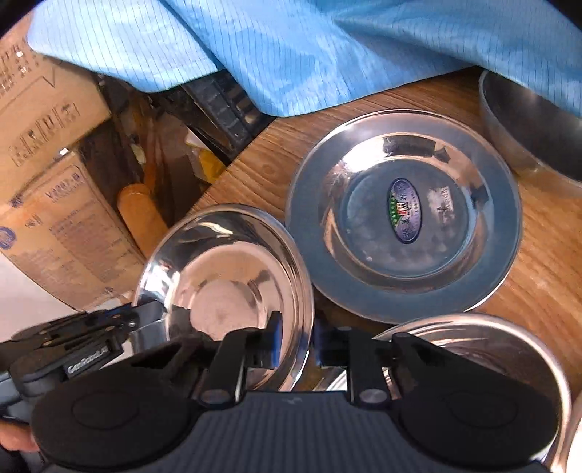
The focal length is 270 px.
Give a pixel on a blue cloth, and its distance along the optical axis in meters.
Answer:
[327,47], 0.209 meters

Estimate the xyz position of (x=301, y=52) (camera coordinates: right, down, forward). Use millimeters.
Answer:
(6, -187, 200)

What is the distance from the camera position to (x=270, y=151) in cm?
25.1

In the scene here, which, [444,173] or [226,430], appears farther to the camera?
[444,173]

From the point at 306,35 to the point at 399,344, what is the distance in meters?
0.26

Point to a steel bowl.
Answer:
(535, 131)

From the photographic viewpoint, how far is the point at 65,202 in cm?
23.4

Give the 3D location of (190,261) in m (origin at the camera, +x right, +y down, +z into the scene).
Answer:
(-0.080, 0.005, 0.196)

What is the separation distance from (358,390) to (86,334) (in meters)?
0.17

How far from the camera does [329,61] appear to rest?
21.6 cm

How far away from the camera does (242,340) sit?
8.8 centimetres

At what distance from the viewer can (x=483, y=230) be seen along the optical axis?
0.486 feet

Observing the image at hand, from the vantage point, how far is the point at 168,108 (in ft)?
1.53

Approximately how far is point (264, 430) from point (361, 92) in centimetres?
28.1

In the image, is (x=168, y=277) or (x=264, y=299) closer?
(x=264, y=299)

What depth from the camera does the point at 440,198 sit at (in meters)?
0.18

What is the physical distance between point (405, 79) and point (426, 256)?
0.19 meters

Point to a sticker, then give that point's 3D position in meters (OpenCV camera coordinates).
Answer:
(404, 215), at (0.080, -0.028, 0.183)

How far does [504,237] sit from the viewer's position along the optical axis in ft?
0.43
